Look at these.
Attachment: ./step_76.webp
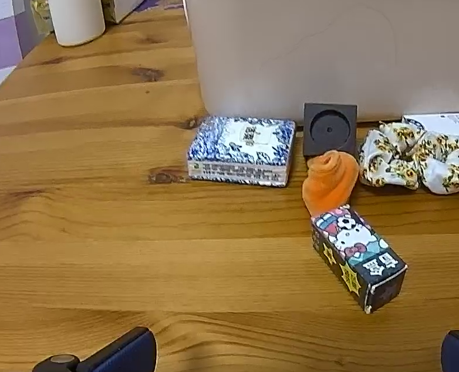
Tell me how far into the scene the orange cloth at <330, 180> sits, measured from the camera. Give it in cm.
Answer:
22 centimeters
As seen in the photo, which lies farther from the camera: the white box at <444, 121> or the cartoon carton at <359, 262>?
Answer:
the white box
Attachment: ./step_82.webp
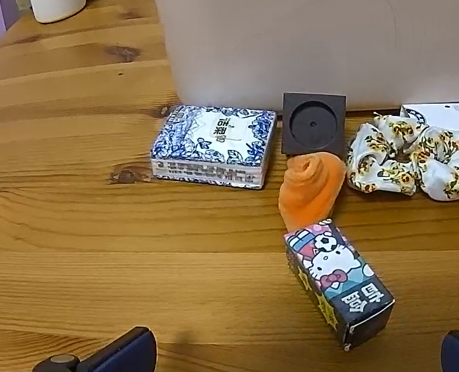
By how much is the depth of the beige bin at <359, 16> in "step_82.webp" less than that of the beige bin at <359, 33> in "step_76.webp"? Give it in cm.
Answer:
4 centimeters
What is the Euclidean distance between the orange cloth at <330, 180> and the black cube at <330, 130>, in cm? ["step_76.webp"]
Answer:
5 centimeters
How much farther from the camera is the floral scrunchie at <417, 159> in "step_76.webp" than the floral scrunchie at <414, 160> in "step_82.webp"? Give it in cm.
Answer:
3 centimeters
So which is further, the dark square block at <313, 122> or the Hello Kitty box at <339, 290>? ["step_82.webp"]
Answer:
the dark square block
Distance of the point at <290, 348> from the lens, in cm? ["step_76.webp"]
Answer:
19 centimeters
